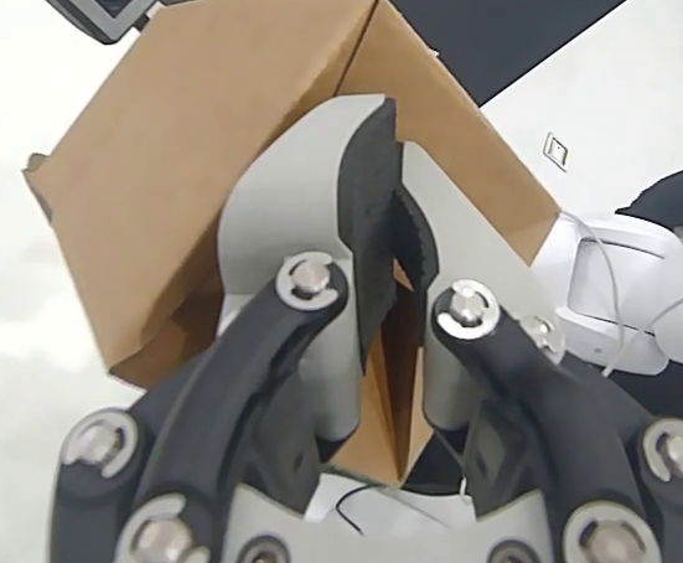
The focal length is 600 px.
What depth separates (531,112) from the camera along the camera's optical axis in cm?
208.3

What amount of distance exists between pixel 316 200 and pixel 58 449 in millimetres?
493

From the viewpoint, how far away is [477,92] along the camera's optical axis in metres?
1.204

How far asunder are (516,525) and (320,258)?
0.048 meters

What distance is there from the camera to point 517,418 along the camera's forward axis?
0.277ft

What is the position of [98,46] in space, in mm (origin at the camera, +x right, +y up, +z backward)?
(-262, 247, -612)

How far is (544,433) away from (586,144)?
2.371 metres

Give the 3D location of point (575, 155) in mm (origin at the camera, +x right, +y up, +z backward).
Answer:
(883, 461, -2136)

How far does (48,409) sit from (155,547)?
50.5 cm

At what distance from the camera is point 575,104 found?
7.357 feet

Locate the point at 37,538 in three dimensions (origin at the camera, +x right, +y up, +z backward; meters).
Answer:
(-0.229, -0.191, -0.500)

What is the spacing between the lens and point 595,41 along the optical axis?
2.493 metres

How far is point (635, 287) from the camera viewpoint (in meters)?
0.420

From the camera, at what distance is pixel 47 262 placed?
0.547m

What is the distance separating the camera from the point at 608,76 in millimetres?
2444

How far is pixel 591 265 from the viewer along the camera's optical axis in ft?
1.433
